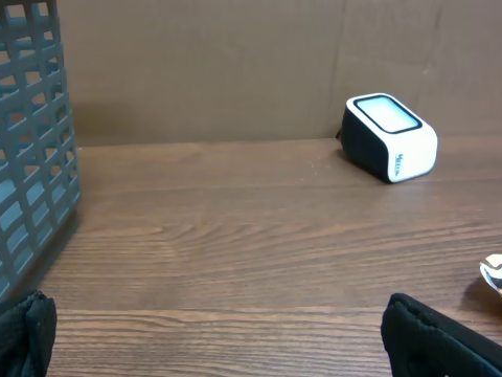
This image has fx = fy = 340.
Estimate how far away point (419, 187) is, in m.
0.456
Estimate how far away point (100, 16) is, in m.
0.543
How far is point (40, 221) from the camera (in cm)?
31.0
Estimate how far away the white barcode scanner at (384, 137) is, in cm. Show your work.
Physical size ~ 14.2 cm
Edge pixels: (346, 108), (427, 171)
Apparent size = sqrt((427 - 346)**2 + (171 - 108)**2) = 103 px
Distance = focal length * physical size / apparent size = 340 * 14.2 / 103 = 46.9 cm
